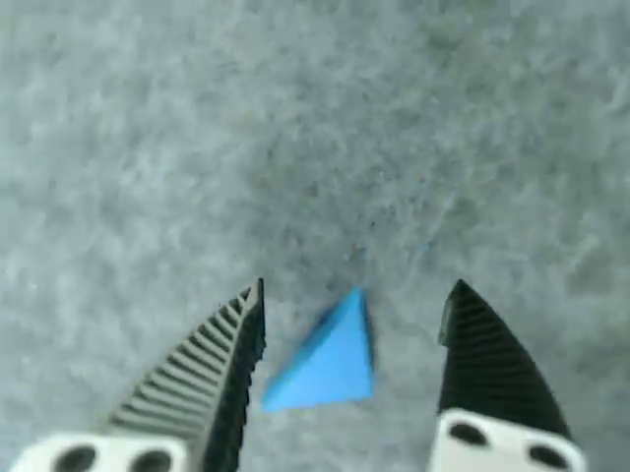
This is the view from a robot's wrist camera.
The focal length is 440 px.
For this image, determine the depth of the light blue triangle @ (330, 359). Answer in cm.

Approx. 13.0 cm.

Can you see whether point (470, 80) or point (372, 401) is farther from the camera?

Point (372, 401).

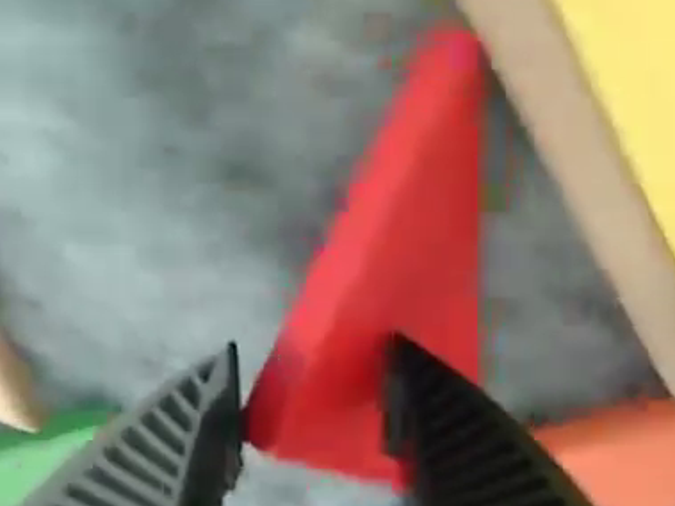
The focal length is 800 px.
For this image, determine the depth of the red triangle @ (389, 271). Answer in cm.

Approx. 12.0 cm.

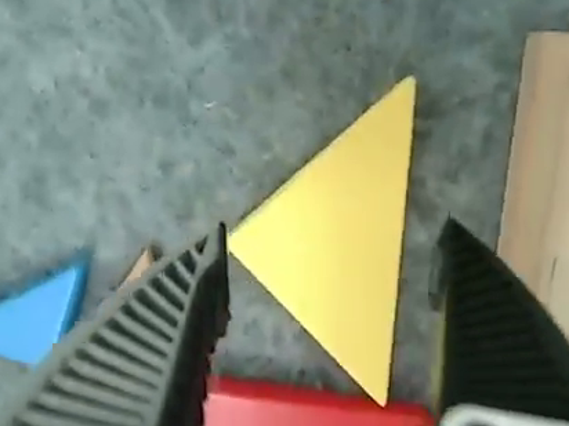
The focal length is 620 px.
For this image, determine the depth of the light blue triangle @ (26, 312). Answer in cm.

Approx. 18.2 cm.

